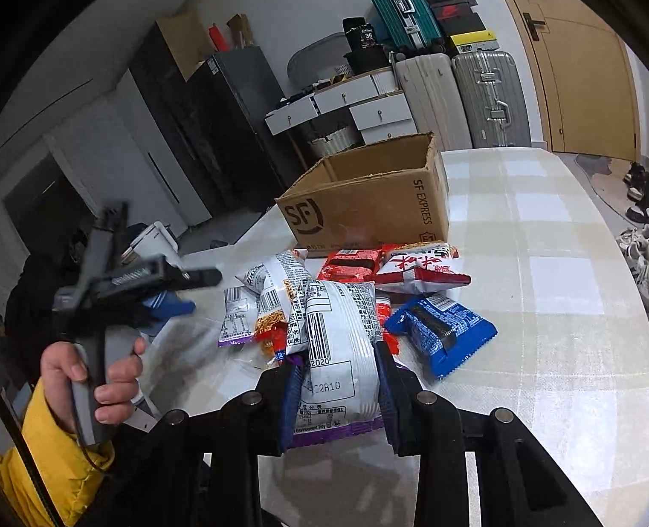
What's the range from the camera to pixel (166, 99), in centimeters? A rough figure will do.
Around 219 cm.

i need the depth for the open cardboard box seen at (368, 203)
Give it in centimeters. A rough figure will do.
Around 30 cm.

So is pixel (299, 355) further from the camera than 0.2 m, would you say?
No.

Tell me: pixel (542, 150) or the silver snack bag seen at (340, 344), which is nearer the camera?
The silver snack bag seen at (340, 344).

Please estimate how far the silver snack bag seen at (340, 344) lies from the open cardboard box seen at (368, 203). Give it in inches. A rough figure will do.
Around 9 in.

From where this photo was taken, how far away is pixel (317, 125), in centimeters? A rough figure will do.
Around 201 cm.

